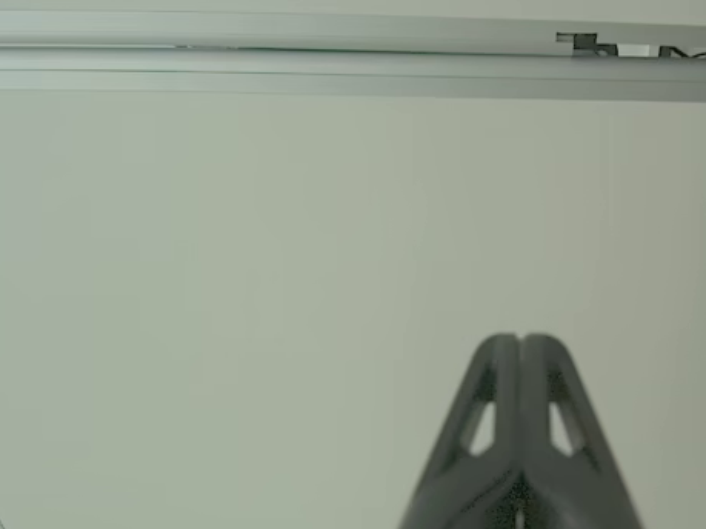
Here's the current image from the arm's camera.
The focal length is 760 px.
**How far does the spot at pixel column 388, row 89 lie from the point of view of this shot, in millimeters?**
677mm

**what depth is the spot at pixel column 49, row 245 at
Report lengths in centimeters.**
86.5cm

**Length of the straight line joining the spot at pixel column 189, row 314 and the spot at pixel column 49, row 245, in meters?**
0.153m

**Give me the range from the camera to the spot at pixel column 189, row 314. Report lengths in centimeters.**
87.0cm

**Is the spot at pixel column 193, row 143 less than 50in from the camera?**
Yes

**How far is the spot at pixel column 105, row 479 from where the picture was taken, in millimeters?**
1052mm

